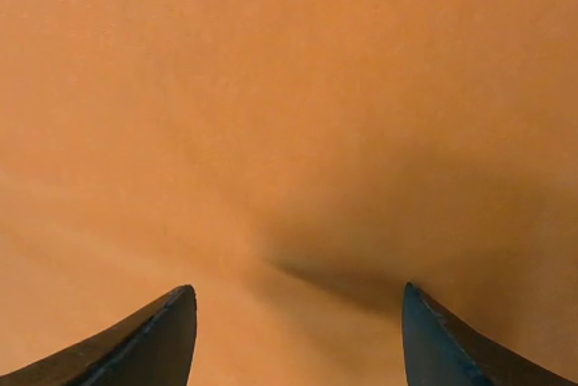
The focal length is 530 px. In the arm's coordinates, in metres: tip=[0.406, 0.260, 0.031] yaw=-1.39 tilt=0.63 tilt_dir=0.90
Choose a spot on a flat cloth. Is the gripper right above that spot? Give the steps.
Flat cloth: at (305, 115)
Going straight down, the gripper lands at: (318, 277)
Gap right in the picture ~ -0.003 m
Gap up in the picture ~ 0.049 m
Picture right, in the arm's axes = (cos(yaw), sin(yaw)) = (cos(-1.39), sin(-1.39)) = (0.180, -0.984)
Picture up, in the arm's axes = (-sin(yaw), cos(yaw)) = (0.984, 0.180)
Move = gap right * picture right + gap up * picture up = -0.003 * (0.180, -0.984) + 0.049 * (0.984, 0.180) = (0.048, 0.012) m
Target = tip + move = (0.406, 0.260) + (0.048, 0.012) = (0.454, 0.272) m
Length of the move = sqrt(0.048**2 + 0.012**2) = 0.049 m
Lined up (within 0.02 m)? 0.049 >= 0.02, so no
